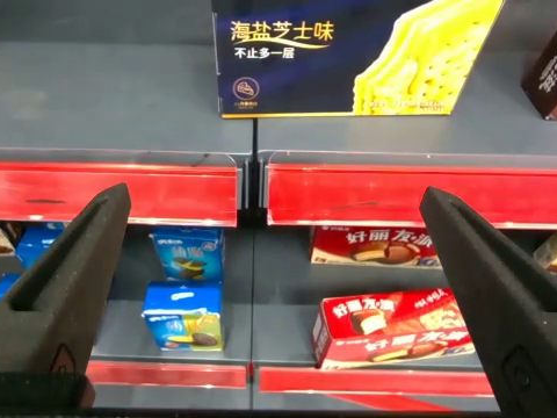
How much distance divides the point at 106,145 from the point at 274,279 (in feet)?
1.51

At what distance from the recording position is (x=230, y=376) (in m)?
0.59

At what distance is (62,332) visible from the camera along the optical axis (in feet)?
0.24

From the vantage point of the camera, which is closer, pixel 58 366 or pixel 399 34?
pixel 58 366

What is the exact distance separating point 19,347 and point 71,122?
229mm

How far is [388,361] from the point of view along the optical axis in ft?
1.90

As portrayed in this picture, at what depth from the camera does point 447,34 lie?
0.24 metres

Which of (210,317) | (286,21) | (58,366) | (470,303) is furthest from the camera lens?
(210,317)

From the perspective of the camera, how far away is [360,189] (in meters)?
0.25

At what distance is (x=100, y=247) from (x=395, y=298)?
498mm

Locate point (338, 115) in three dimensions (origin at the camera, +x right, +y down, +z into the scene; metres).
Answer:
(0.041, -0.066, 0.273)

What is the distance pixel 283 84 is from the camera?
0.827 feet

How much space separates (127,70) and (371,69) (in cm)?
18.3

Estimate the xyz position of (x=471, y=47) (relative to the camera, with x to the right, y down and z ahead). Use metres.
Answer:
(0.117, -0.099, 0.242)

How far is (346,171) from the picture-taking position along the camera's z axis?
0.814ft

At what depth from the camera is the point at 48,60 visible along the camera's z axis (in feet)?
0.96

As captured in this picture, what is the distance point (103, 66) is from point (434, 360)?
58.3 cm

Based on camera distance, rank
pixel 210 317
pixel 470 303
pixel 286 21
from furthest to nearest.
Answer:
pixel 210 317 > pixel 286 21 > pixel 470 303

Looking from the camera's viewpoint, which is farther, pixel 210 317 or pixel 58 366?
pixel 210 317

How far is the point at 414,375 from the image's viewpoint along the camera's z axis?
58.5 centimetres

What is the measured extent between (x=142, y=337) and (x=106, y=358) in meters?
0.06

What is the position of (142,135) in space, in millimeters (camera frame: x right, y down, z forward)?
(-92, -49, 250)

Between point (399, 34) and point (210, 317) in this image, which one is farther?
point (210, 317)
